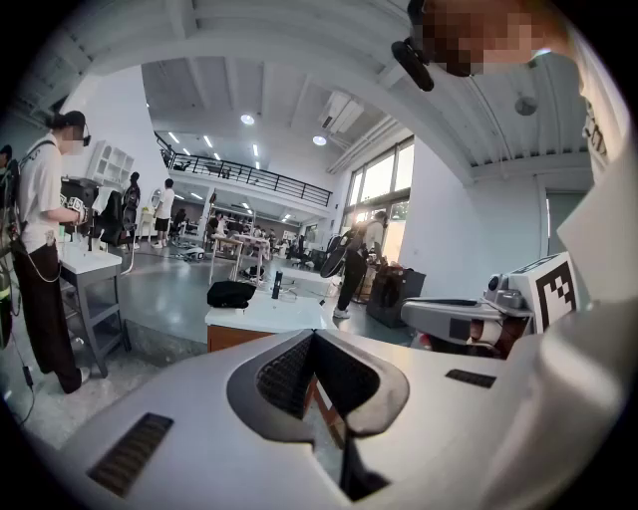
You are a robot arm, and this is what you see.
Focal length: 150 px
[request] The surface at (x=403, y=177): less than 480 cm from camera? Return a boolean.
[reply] true
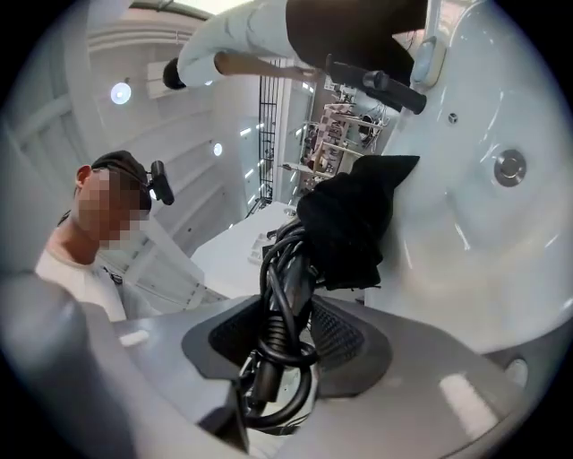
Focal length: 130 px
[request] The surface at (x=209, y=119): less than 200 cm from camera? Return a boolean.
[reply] false
